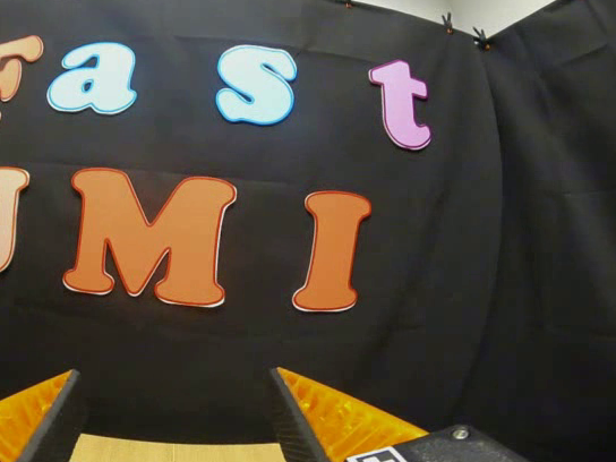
Q: Depth check: is the surface at (439, 154) in front of the surface at (208, 301) from the camera's point of view?
A: no
Q: I'd like the distance from the camera to the surface at (234, 146).
A: approx. 78.6 centimetres
Q: the depth at the surface at (421, 358)?
A: approx. 95.1 centimetres
Q: So how far away from us is the surface at (400, 327) in this picture?
A: approx. 92.3 centimetres
Q: Give me the direct distance from the surface at (439, 154) to the surface at (16, 164).
A: approx. 107.1 centimetres
Q: Depth to the surface at (16, 164), please.
A: approx. 64.4 centimetres
